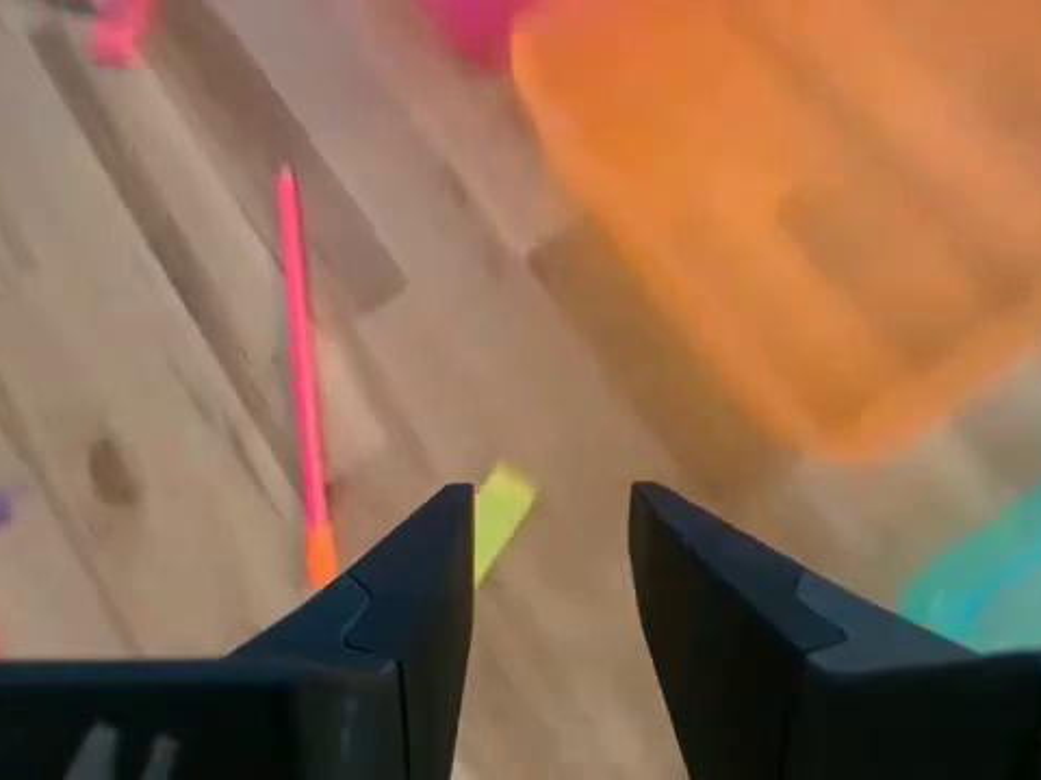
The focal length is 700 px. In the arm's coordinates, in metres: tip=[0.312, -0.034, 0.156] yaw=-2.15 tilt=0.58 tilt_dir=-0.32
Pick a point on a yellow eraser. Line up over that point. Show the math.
Yellow eraser: at (506, 497)
Where the gripper would land: (594, 525)
Error right in the picture ≈ -0.035 m
Error up in the picture ≈ 0.011 m
Picture right, in the arm's axes = (cos(yaw), sin(yaw)) = (cos(-2.15), sin(-2.15)) = (-0.547, -0.837)
Picture up, in the arm's axes = (-sin(yaw), cos(yaw)) = (0.837, -0.547)
Move = error right × picture right + error up × picture up = -0.035 × (-0.547, -0.837) + 0.011 × (0.837, -0.547) = (0.028, 0.023) m
Goal = tip + move = (0.312, -0.034) + (0.028, 0.023) = (0.340, -0.011) m
Length of the move = √(0.028² + 0.023²) = 0.036 m
Already lined up (within 0.02 m)? 0.036 ≥ 0.02, so no
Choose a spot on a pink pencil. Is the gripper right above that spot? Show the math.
Pink pencil: at (322, 560)
Where the gripper would land: (594, 525)
Error right in the picture ≈ -0.108 m
Error up in the picture ≈ -0.013 m
Picture right, in the arm's axes = (cos(yaw), sin(yaw)) = (cos(-2.15), sin(-2.15)) = (-0.547, -0.837)
Picture up, in the arm's axes = (-sin(yaw), cos(yaw)) = (0.837, -0.547)
Move = error right × picture right + error up × picture up = -0.108 × (-0.547, -0.837) + (-0.013) × (0.837, -0.547) = (0.048, 0.098) m
Goal = tip + move = (0.312, -0.034) + (0.048, 0.098) = (0.360, 0.064) m
Length of the move = √(0.048² + 0.098²) = 0.109 m
Lined up (within 0.02 m)? 0.109 ≥ 0.02, so no
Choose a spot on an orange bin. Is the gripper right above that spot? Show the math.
Orange bin: at (866, 170)
Where the gripper would land: (594, 525)
Error right in the picture ≈ 0.113 m
Error up in the picture ≈ 0.142 m
Picture right, in the arm's axes = (cos(yaw), sin(yaw)) = (cos(-2.15), sin(-2.15)) = (-0.547, -0.837)
Picture up, in the arm's axes = (-sin(yaw), cos(yaw)) = (0.837, -0.547)
Move = error right × picture right + error up × picture up = 0.113 × (-0.547, -0.837) + 0.142 × (0.837, -0.547) = (0.057, -0.172) m
Goal = tip + move = (0.312, -0.034) + (0.057, -0.172) = (0.369, -0.206) m
Length of the move = √(0.057² + (-0.172)²) = 0.181 m
Lined up (within 0.02 m)? 0.181 ≥ 0.02, so no
